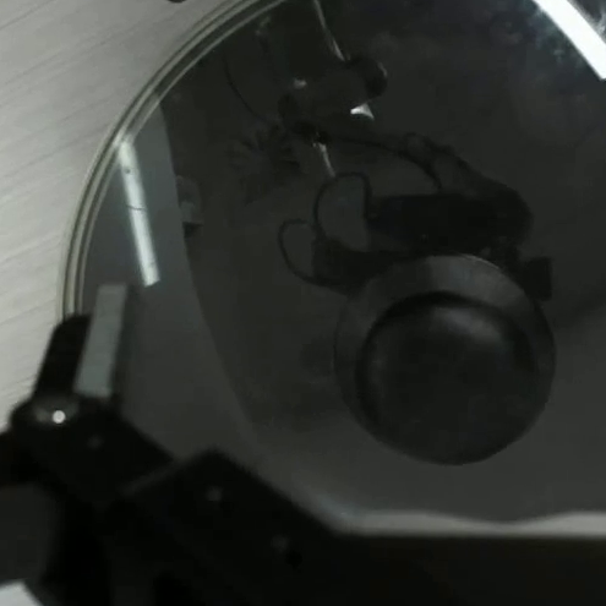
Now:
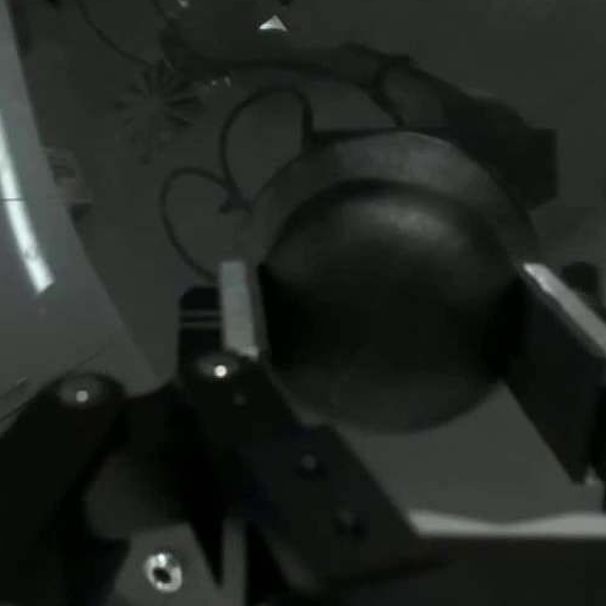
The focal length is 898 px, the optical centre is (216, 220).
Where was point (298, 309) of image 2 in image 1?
[393, 365]
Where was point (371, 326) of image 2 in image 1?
[440, 384]
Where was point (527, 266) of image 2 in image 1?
[546, 360]
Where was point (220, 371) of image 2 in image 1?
on the gripper
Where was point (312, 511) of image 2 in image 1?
on the gripper
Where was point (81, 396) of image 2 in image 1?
on the gripper
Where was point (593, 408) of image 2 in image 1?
on the gripper
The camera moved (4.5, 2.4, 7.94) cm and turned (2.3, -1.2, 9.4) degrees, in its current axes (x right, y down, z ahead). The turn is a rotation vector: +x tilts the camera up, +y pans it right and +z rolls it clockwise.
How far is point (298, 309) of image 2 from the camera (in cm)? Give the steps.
Match in image 1: (393, 365)
Lens distortion: small
Corrected for the turn = (393, 365) rotated by (-2.3, 1.2, -9.4) degrees = (438, 370)
Disparity in x = 438 − 298 = 140 px
Pixels from centre = 438 − 216 = 222 px
Depth = (focal length × move right − pixels from centre × move ahead) ÷ disparity = (898 × 4.5 − 222 × 7.94) ÷ 140 = (4041 − 1762.68) ÷ 140 = 2278.32 ÷ 140 = 16.3 cm
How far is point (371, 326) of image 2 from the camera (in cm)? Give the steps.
Match in image 1: (440, 384)
Lens distortion: small
Corrected for the turn = (440, 384) rotated by (-2.3, 1.2, -9.4) degrees = (489, 381)
Disparity in x = 489 − 371 = 118 px
Pixels from centre = 489 − 216 = 273 px
Depth = (focal length × move right − pixels from centre × move ahead) ÷ disparity = (898 × 4.5 − 273 × 7.94) ÷ 118 = (4041 − 2167.62) ÷ 118 = 1873.38 ÷ 118 = 15.9 cm
